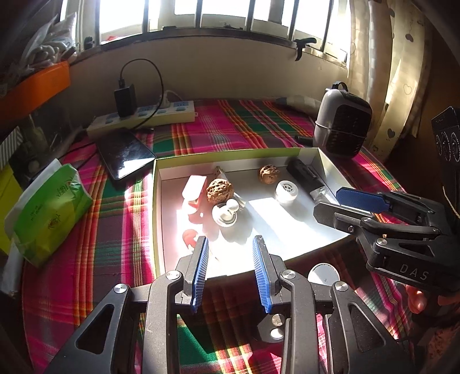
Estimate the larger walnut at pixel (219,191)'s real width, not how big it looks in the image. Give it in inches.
1.1 in.
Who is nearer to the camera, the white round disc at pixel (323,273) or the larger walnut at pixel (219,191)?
The white round disc.
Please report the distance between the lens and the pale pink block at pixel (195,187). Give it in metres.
0.188 m.
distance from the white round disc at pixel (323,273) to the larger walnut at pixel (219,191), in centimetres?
12.7 cm.
